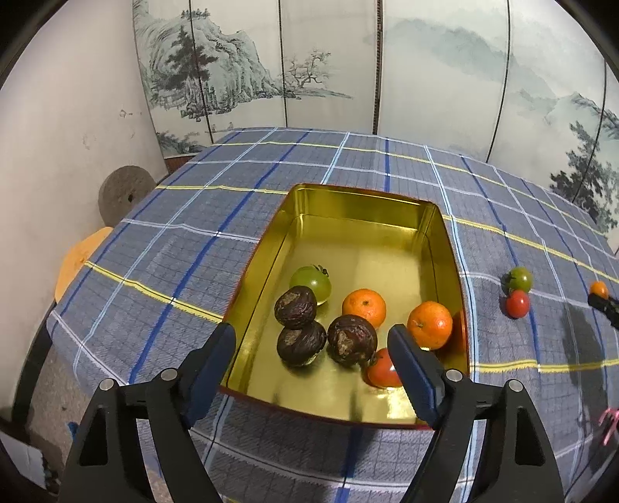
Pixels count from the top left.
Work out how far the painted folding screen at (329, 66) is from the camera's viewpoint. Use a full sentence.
The painted folding screen at (329, 66) is at a depth of 0.723 meters.
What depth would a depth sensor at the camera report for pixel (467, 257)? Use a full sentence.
Pixel (467, 257) sits 0.253 meters from the camera.
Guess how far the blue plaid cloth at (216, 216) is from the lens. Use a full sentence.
The depth of the blue plaid cloth at (216, 216) is 0.322 meters.
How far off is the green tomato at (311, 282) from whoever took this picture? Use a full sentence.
The distance from the camera to the green tomato at (311, 282) is 0.199 meters.
